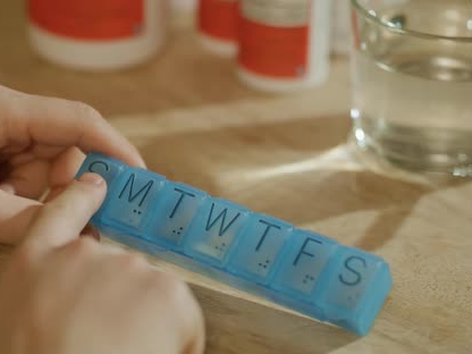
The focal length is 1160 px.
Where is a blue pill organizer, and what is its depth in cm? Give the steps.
Pixel: (241, 246)
Edges: (77, 174), (381, 303)
Size in pixels = √((381 - 77)² + (303 - 174)²) = 330 px
Physical size ≈ 14.8 cm
Distance from the camera = focal length · physical size / size in pixels = 1160 · 14.8 / 330 = 52.0 cm
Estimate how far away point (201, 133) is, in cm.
67.0
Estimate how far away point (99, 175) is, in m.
0.549
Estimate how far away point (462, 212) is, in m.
0.601
